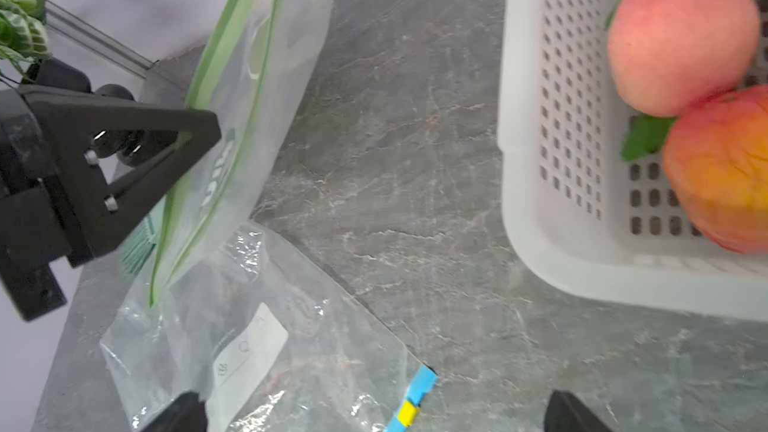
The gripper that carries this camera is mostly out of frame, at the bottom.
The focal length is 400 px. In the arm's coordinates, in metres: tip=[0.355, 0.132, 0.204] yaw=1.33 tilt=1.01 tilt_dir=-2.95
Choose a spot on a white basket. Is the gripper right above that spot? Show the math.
White basket: at (599, 230)
Going straight down, the gripper lands at: (550, 397)
Error right in the image ≈ 0.045 m
Error up in the image ≈ 0.084 m
Image right, in the arm's axes = (cos(yaw), sin(yaw)) = (cos(1.33), sin(1.33)) = (0.238, 0.971)
Image up, in the arm's axes = (-sin(yaw), cos(yaw)) = (-0.971, 0.238)
Move = error right × image right + error up × image up = 0.045 × (0.238, 0.971) + 0.084 × (-0.971, 0.238) = (-0.071, 0.064) m
Goal = tip + move = (0.355, 0.132) + (-0.071, 0.064) = (0.284, 0.196) m
Distance to move = √((-0.071)² + 0.064²) = 0.096 m
Lined up (within 0.02 m)? 0.096 ≥ 0.02, so no
